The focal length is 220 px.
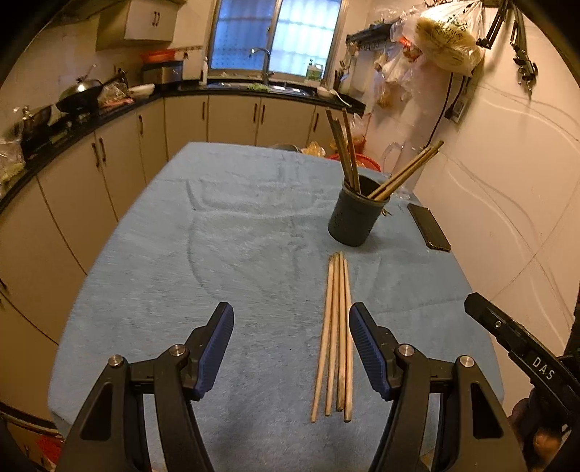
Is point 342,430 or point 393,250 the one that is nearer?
point 342,430

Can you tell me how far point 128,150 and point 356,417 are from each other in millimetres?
1453

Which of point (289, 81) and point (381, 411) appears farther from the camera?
point (289, 81)

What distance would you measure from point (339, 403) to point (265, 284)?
0.567ft

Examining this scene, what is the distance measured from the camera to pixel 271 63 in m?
1.488

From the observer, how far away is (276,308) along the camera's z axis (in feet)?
0.865

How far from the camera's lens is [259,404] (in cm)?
18.0

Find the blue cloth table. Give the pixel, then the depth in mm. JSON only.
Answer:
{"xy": [218, 236], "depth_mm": 327}

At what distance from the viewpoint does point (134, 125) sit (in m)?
0.911

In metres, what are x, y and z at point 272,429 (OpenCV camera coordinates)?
(-0.017, 0.173, 0.162)

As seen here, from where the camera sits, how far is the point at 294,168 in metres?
0.532

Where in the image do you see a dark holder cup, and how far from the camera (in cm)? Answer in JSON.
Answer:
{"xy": [355, 222], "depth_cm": 33.5}

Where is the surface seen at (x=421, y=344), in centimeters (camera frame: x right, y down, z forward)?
(18.6, 13.4, 25.6)

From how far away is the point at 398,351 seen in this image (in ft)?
0.242

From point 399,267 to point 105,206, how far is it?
50.21 inches

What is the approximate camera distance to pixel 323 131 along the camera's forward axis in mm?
1381

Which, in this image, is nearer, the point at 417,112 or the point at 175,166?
the point at 175,166

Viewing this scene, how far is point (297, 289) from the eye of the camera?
0.952 feet

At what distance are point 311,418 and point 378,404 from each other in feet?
0.267
